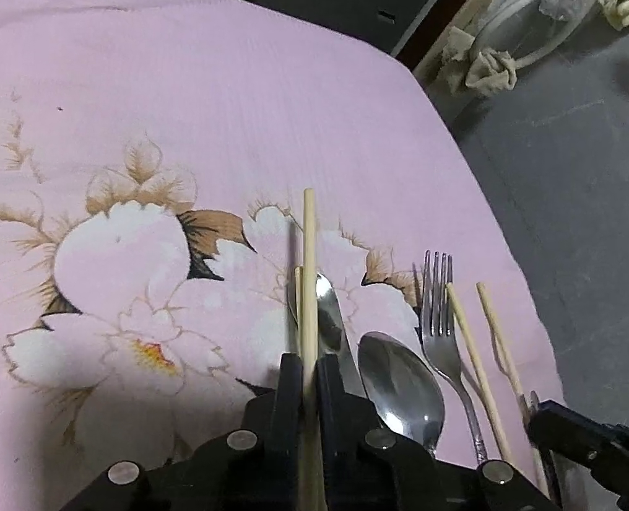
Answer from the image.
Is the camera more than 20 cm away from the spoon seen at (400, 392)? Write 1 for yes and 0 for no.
0
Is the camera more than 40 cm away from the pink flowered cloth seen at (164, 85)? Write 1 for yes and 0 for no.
0
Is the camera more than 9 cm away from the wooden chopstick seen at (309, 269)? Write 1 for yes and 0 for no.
1
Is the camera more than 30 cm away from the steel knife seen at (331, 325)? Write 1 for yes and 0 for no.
0
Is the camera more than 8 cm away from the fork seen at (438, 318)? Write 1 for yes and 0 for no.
1
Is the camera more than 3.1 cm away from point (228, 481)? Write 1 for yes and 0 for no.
1
